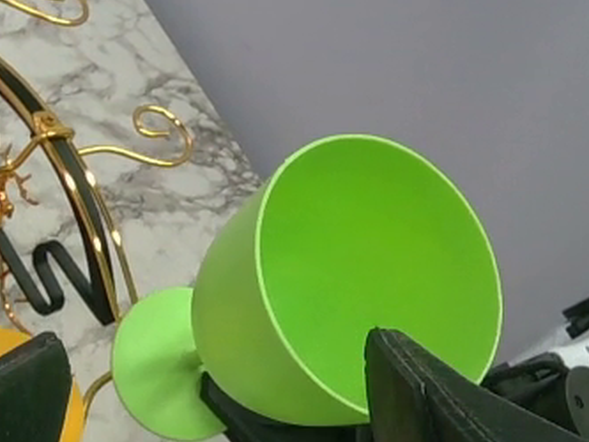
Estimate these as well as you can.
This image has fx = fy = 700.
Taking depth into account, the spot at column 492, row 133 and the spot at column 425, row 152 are 0.089m apart.
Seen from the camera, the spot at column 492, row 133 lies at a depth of 0.860m.
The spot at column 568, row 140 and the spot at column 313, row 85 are 0.339m apart.
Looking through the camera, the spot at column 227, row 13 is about 1.019m away.
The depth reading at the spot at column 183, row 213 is 0.850m.
